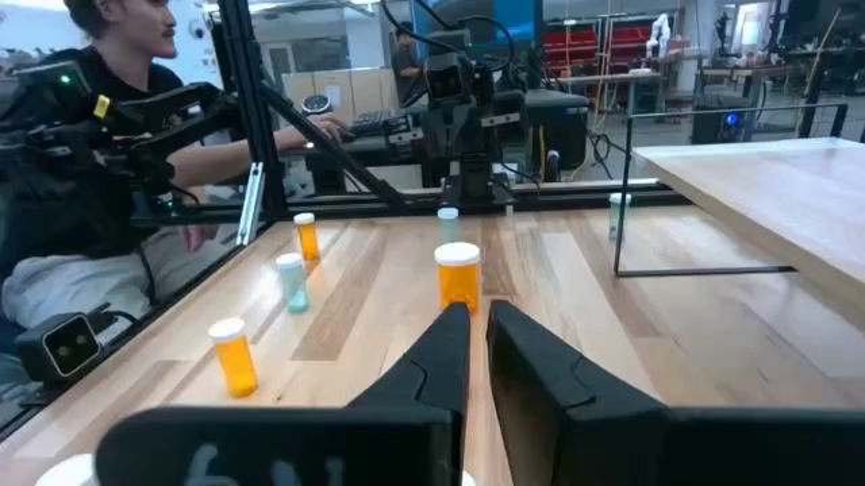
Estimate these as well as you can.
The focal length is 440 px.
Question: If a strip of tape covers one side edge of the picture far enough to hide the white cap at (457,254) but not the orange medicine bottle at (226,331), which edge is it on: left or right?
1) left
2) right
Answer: 2

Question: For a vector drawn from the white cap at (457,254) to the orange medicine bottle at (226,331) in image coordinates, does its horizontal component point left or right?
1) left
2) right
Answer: 1

